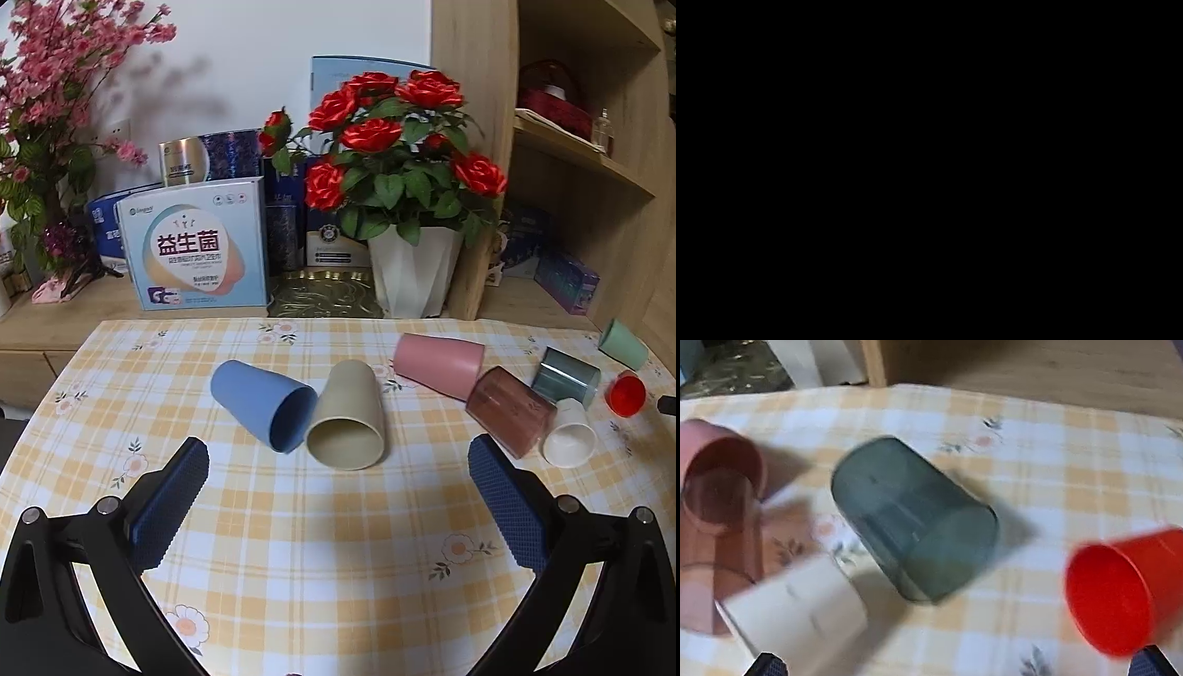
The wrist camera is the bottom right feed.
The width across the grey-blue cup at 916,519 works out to 6.4cm.
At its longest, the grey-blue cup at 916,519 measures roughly 11.2cm.
